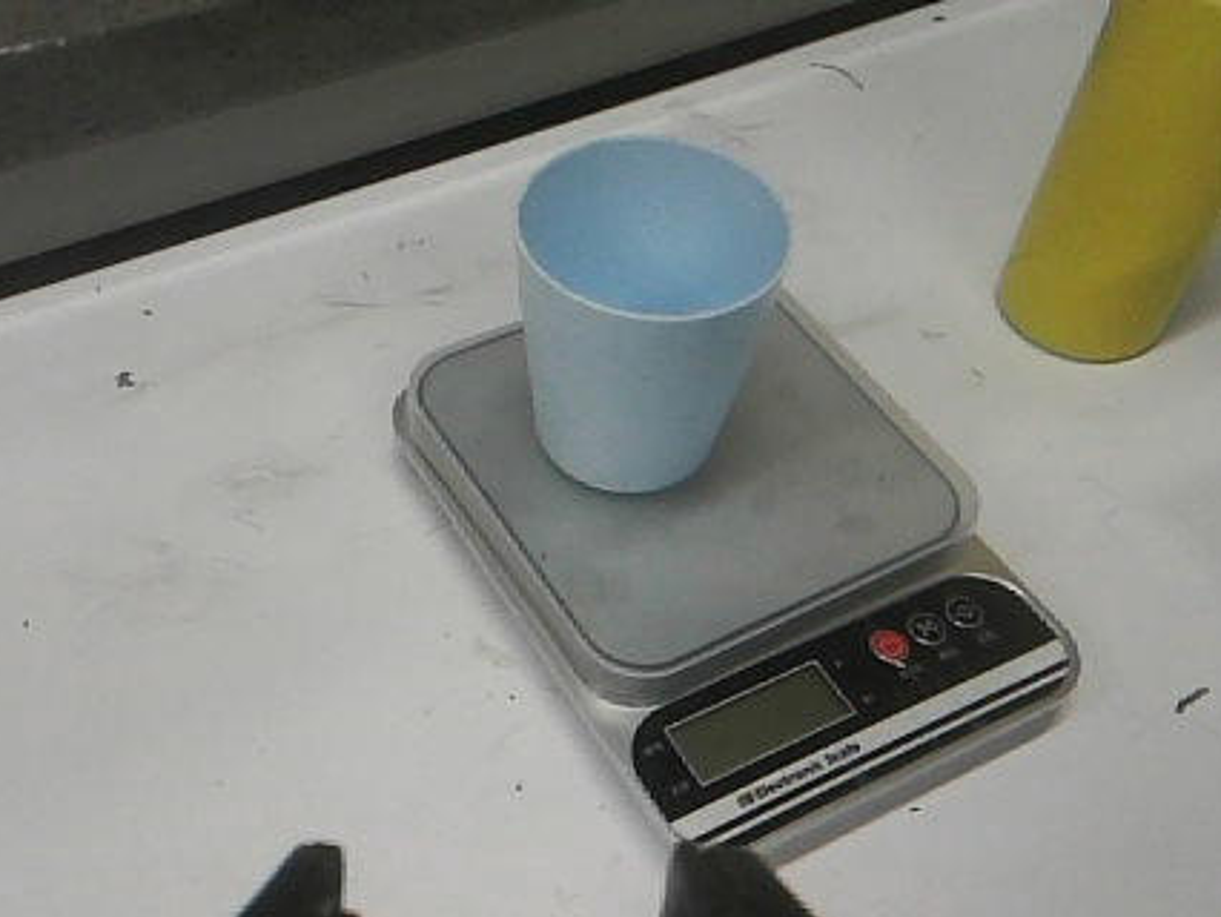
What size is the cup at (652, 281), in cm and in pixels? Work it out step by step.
Physical size ≈ 10.1 cm
Opposite edges: (652, 138), (652, 491)
Size in pixels = 491 − 138 = 353 px
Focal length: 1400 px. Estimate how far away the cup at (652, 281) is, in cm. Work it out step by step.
Depth = focal length × physical size / size in pixels = 1400 × 10.1 / 353 = 40.1 cm
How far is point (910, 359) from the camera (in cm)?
53.4
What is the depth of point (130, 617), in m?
0.45
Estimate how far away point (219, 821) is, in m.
0.40
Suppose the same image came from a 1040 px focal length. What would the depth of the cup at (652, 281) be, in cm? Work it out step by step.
Depth = focal length × physical size / size in pixels = 1040 × 10.1 / 353 = 29.8 cm
